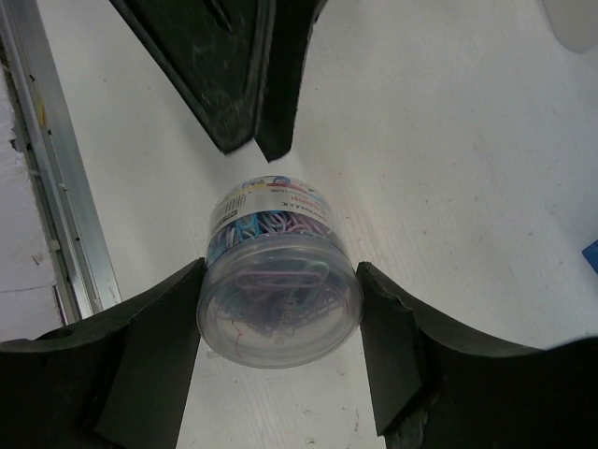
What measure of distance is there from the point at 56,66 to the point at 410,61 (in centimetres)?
29.1

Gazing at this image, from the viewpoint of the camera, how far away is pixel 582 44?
0.29 meters

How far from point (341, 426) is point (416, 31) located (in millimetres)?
311

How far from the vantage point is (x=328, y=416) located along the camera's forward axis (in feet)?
0.88

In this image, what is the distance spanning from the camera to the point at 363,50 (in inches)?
11.51

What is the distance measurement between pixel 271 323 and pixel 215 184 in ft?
0.60

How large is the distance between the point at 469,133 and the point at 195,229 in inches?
8.89

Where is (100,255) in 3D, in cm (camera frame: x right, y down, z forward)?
(-15.6, 2.0, 28.5)

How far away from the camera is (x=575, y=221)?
0.28 metres

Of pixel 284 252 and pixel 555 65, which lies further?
pixel 555 65

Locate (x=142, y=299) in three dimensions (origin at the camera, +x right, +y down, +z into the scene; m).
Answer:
(-0.044, 0.019, 0.101)

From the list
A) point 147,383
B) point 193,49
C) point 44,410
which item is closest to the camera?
point 44,410

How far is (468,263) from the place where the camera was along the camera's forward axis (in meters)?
0.28

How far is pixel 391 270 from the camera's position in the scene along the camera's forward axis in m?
0.28

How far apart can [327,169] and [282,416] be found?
18.8 centimetres

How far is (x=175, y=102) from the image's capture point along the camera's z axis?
294 millimetres

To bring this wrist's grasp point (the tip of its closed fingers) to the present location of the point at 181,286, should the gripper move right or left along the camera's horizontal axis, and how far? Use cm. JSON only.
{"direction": "left", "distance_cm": 3.0}

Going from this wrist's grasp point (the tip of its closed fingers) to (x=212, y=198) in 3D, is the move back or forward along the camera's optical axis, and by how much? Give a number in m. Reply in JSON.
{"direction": "forward", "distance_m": 0.136}

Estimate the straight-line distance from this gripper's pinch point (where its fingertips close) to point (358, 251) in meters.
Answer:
0.14

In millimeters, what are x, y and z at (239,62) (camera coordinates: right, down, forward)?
(-18, -50, 109)

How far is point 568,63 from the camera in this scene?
0.29m

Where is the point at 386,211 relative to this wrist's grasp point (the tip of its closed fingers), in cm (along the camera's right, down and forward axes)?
(7.3, -3.0, 13.1)

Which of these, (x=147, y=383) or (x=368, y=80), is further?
(x=368, y=80)

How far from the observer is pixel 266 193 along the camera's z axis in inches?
5.45

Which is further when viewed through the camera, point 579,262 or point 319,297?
point 579,262

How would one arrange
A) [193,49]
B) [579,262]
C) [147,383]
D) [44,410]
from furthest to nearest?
[579,262], [193,49], [147,383], [44,410]
